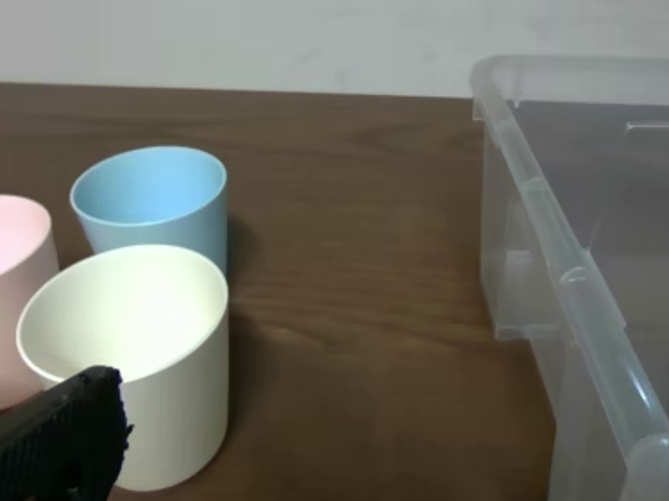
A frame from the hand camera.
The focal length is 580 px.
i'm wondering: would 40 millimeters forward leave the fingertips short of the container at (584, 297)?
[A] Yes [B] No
A
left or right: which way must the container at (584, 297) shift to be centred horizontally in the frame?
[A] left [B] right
A
